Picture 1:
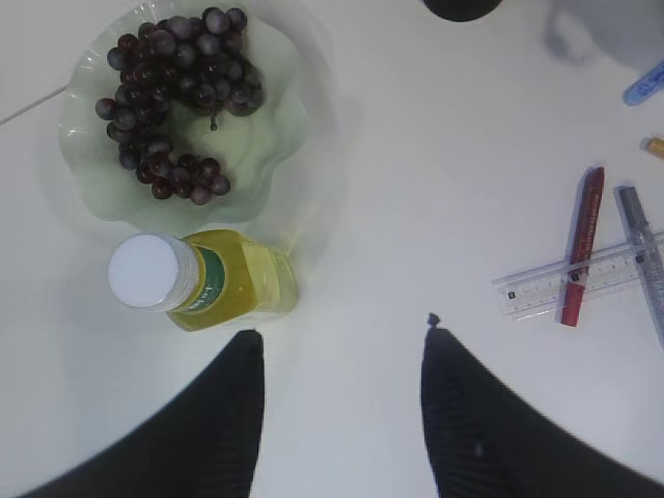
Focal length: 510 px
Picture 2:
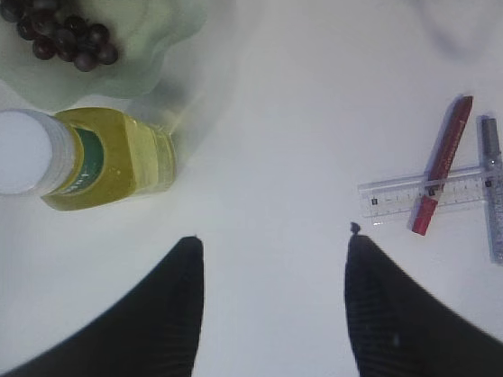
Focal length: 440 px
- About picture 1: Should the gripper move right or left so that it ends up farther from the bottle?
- right
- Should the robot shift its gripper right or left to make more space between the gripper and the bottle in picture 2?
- right
